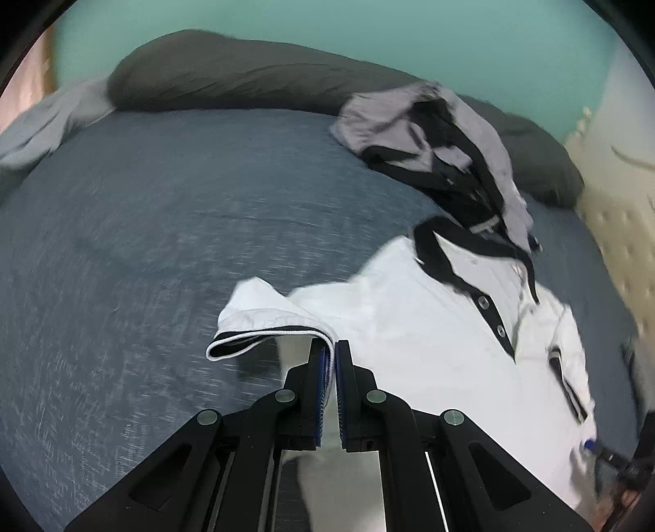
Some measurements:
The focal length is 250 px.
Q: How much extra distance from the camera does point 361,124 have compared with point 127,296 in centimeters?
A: 25.3
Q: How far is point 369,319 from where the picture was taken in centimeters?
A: 21.5
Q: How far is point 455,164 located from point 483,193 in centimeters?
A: 7.3
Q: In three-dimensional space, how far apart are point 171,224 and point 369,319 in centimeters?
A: 24.6
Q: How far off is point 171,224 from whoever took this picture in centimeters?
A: 25.5
